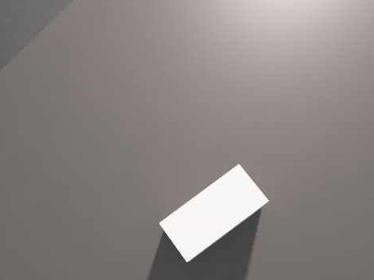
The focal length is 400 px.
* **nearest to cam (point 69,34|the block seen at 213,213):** The block seen at 213,213
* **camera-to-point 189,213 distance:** 39 centimeters
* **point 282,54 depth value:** 49 centimeters
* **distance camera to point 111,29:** 51 centimeters
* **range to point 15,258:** 43 centimeters
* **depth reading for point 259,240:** 43 centimeters
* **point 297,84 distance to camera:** 47 centimeters
